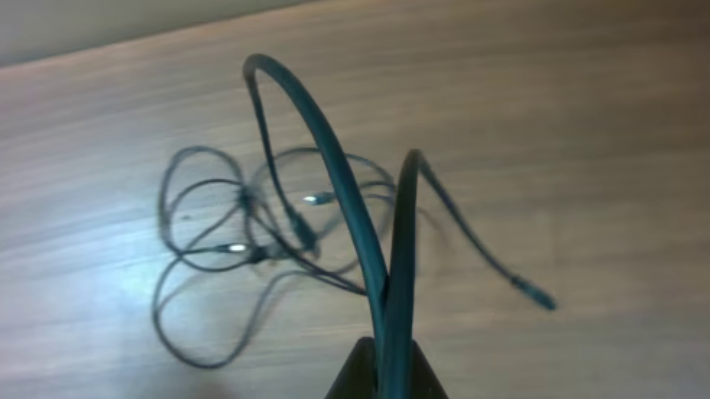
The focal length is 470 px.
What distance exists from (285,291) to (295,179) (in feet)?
0.377

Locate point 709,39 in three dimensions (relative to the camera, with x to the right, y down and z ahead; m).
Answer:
(0.358, -0.161, 0.440)

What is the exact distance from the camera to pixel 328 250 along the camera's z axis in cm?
47.2

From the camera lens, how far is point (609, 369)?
39.2 centimetres

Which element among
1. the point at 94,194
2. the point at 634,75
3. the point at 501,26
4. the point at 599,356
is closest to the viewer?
the point at 599,356

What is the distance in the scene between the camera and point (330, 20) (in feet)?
1.767

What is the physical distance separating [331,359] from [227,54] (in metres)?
0.362

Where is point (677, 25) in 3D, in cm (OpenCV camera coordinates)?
(33.2, -17.9, 45.1)

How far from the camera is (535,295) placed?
42.0 centimetres

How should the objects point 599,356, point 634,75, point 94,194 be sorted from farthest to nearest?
1. point 94,194
2. point 634,75
3. point 599,356

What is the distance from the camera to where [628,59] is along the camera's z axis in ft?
1.488

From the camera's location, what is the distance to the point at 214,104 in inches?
21.38

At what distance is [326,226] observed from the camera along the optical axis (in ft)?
1.575

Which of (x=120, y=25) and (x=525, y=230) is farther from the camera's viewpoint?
(x=120, y=25)

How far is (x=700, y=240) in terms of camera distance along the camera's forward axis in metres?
0.400

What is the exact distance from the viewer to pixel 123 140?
55.7cm

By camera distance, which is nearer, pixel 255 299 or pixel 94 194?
pixel 255 299

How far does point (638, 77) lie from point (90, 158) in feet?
1.987

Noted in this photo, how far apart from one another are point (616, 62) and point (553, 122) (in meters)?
0.092

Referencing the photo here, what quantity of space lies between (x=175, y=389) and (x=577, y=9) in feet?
1.856

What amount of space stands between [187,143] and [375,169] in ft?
0.715

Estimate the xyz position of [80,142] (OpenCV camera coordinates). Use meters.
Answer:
(-0.321, -0.067, 0.570)

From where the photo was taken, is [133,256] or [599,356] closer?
[599,356]
